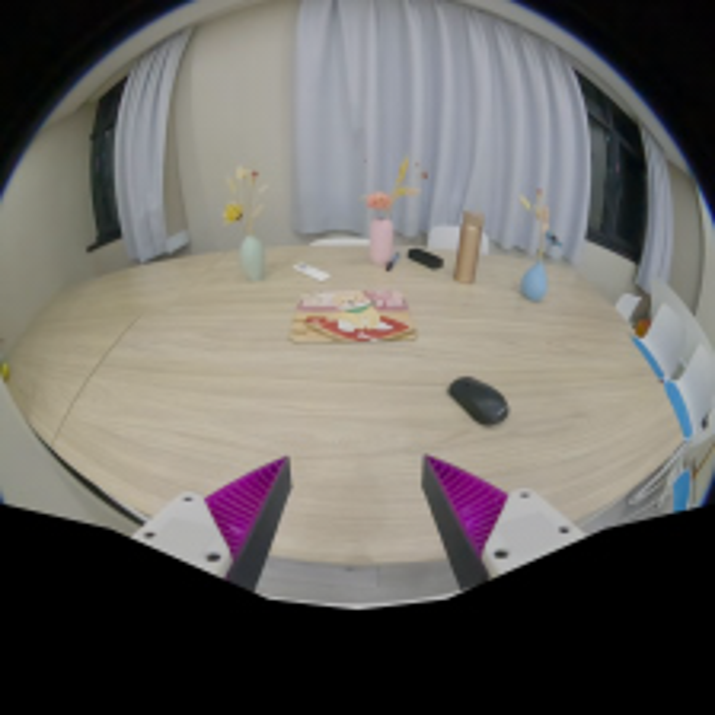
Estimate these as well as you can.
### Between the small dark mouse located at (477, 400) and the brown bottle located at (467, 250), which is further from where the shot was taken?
brown bottle

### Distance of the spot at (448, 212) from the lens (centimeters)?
125.9

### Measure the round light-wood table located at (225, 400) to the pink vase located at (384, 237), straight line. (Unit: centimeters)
62.1

